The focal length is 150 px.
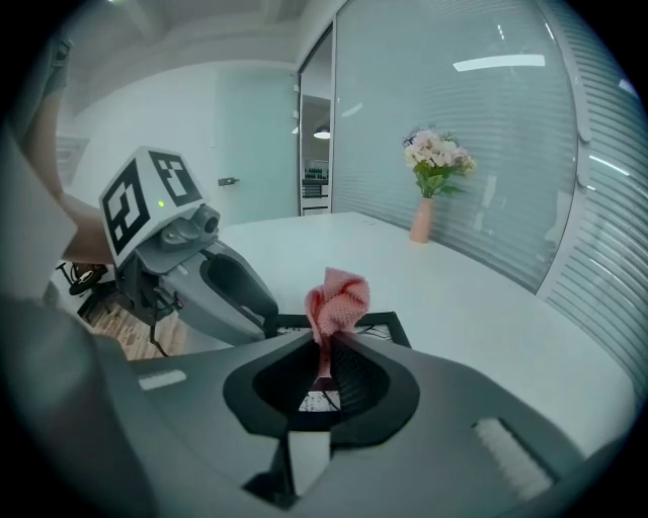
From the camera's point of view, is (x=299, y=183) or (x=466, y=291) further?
(x=299, y=183)

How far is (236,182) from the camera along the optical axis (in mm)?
1453

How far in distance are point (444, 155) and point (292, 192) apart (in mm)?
1752

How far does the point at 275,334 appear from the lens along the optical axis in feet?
0.477

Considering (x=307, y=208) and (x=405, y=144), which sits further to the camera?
(x=307, y=208)

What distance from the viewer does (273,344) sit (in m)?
0.076

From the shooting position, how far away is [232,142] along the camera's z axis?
49.67 inches

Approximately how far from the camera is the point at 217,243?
6.25 inches

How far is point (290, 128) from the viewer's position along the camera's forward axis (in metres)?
1.448

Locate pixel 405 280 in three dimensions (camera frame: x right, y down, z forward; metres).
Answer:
(0.138, 0.045, 0.247)

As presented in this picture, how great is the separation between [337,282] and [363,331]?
0.253 ft

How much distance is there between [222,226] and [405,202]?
1838 mm

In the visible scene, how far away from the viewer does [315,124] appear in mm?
1663

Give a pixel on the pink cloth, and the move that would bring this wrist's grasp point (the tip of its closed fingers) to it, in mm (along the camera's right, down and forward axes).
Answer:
[337, 298], offset (15, -20, 4)

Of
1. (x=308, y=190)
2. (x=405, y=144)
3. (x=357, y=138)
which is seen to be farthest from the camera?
(x=308, y=190)

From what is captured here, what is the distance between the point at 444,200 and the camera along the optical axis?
38.3 cm

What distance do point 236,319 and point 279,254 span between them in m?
0.230

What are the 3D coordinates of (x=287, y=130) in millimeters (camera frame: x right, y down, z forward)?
(-452, -1445, 1442)
